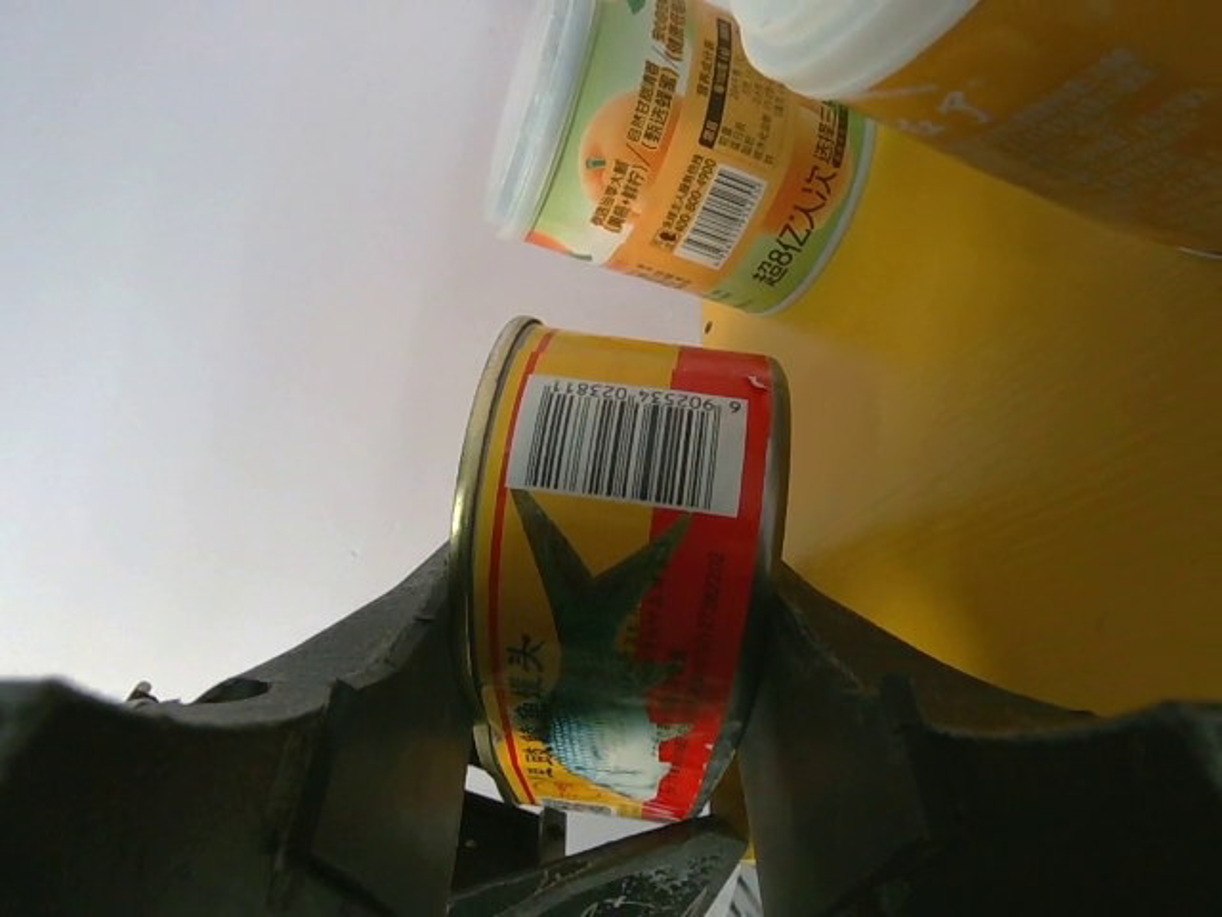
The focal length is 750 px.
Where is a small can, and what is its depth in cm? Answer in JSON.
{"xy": [625, 467], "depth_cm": 10.7}
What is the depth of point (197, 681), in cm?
61.3
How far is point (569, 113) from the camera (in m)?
0.173
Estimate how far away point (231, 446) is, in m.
0.592
